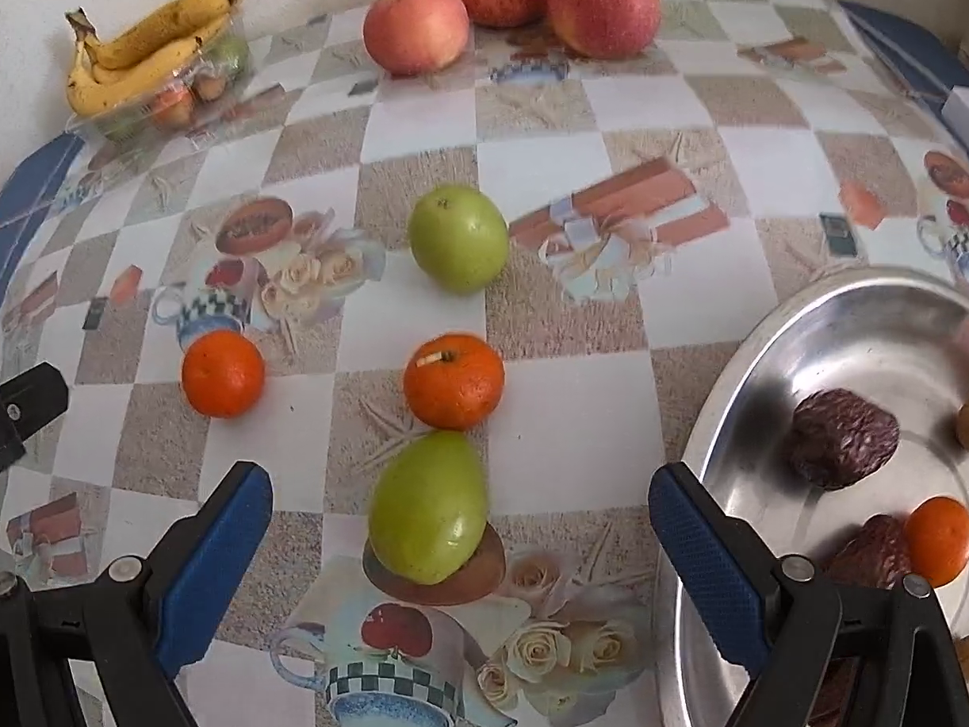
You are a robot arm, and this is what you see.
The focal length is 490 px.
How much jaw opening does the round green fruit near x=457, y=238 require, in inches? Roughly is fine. Somewhere near 2in.
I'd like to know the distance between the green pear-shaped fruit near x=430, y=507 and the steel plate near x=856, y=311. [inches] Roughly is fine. roughly 7in
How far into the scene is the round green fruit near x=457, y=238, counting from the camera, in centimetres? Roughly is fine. Somewhere near 18cm.
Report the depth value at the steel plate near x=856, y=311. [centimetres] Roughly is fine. Around 15cm.
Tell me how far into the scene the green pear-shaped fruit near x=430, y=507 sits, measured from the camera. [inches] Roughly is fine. I'd estimate 6in.
